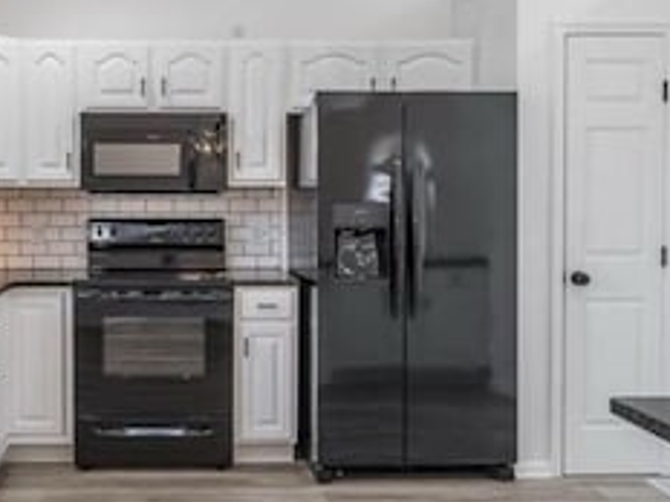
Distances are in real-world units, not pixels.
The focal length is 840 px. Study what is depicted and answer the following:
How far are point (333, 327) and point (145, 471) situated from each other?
1032 mm

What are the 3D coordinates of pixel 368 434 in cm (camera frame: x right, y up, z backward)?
(11, -75, -360)

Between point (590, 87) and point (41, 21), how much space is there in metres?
2.60

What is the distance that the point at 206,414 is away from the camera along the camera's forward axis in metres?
3.63

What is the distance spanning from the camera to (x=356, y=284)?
3551 mm

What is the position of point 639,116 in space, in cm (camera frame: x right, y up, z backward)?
(122, 57, -379)

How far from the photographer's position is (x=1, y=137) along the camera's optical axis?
11.9 feet

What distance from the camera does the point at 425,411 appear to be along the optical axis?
3646 millimetres

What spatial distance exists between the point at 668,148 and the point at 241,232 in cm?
191

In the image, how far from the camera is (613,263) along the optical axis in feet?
12.5

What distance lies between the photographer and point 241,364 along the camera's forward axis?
12.2ft

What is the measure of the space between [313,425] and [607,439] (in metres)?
1.23

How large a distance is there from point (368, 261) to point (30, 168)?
5.30ft

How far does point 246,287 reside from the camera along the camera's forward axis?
3.70m

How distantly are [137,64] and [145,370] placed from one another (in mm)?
1425

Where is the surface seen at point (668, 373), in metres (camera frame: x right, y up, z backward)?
(1.33, -0.50, -3.85)

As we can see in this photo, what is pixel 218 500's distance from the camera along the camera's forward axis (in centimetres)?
330

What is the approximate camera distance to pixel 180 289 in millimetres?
3583
